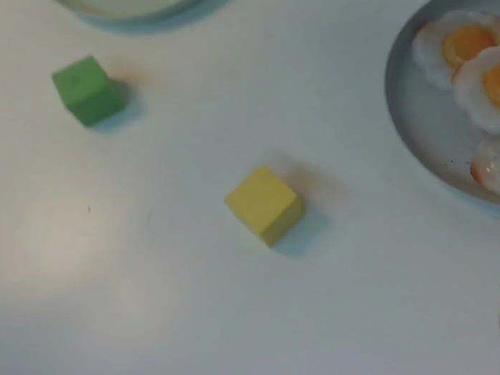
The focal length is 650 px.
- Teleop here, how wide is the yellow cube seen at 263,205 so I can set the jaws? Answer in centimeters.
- Approx. 4.5 centimeters.
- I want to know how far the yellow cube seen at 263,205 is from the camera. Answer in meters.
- Approx. 0.410 meters.
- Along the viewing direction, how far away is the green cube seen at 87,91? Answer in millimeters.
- Approx. 475 millimeters.
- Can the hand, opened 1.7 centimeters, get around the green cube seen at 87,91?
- Nope.
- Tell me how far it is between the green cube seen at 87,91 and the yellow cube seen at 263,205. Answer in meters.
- Approx. 0.166 meters.
